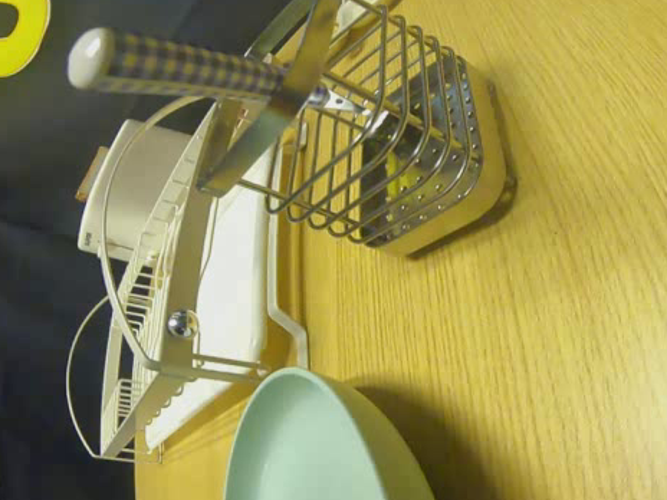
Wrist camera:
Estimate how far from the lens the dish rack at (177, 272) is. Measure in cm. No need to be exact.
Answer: The camera is 24 cm from the dish rack at (177, 272).
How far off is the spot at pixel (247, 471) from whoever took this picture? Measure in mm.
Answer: 215 mm.
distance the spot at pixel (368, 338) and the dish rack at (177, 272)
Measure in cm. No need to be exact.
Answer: I get 11 cm.
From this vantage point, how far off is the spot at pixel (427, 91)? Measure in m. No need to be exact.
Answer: Around 0.19 m.
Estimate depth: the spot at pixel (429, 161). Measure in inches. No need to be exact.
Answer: It's 7 in away.
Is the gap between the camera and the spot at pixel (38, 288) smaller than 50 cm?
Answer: no
